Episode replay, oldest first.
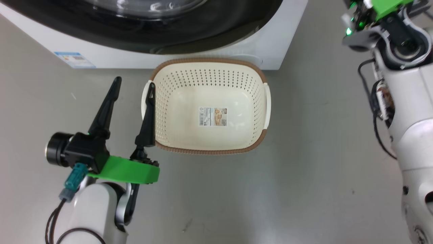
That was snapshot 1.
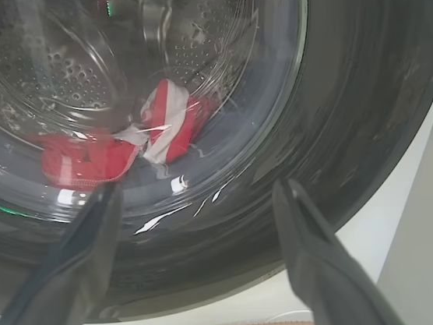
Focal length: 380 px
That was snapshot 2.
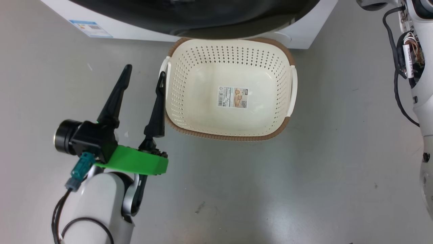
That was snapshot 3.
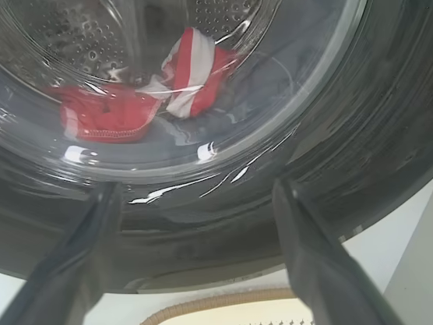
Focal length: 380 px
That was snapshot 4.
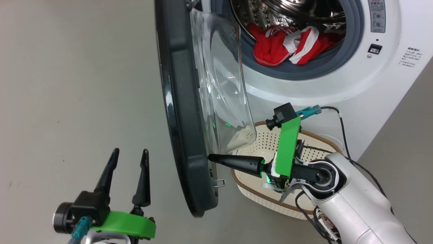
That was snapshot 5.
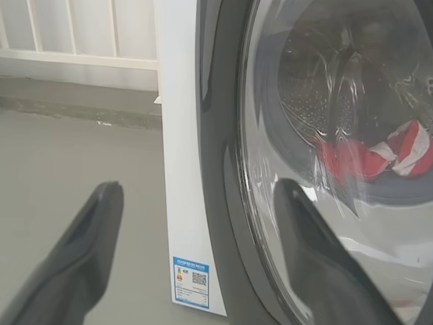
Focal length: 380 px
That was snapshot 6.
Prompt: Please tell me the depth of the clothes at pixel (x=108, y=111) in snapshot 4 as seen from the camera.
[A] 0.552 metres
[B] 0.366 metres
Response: [B]

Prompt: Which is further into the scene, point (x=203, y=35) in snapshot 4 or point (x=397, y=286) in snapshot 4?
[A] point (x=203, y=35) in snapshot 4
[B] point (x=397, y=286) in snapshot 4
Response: [B]

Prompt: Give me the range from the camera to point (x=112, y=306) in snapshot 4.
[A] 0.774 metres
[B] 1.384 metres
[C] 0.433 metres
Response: [C]

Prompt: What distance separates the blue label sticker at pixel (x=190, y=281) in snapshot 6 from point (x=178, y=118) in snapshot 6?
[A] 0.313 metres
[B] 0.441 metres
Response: [A]

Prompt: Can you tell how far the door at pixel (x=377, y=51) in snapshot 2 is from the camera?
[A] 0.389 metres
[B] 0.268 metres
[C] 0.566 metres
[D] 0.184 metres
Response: [B]

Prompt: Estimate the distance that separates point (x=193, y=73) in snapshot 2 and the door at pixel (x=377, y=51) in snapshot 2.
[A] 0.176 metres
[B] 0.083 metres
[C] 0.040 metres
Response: [A]

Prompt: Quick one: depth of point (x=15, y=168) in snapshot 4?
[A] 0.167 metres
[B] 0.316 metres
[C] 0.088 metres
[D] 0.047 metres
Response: [B]

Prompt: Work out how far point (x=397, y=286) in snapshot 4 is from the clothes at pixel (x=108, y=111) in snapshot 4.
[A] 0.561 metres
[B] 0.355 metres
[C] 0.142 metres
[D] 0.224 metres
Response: [A]

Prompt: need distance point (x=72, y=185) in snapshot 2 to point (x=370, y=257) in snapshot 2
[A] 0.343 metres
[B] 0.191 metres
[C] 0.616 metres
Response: [A]

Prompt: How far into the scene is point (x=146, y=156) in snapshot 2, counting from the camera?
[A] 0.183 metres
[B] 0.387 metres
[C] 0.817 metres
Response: [B]

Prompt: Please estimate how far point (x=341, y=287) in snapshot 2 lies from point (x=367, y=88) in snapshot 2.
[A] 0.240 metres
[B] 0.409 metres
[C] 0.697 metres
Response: [A]

